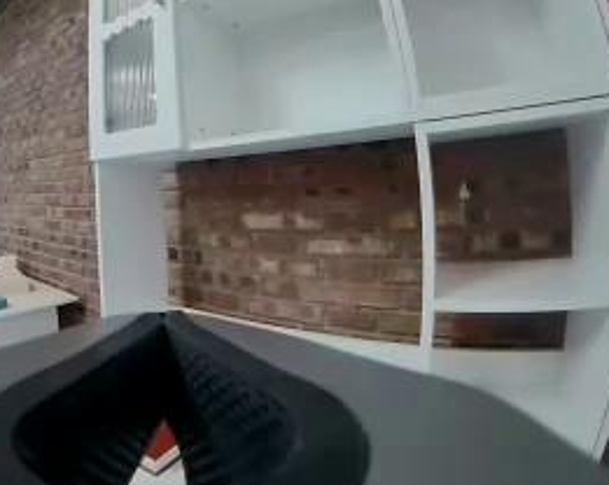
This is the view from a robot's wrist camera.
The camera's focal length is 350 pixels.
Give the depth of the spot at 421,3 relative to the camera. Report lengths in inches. 25.6 in
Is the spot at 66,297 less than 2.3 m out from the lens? yes
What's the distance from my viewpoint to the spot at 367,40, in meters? 0.700 m
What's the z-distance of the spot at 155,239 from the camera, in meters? 0.945 m
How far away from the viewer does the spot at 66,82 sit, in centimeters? 116.1 cm
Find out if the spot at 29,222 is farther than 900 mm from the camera yes
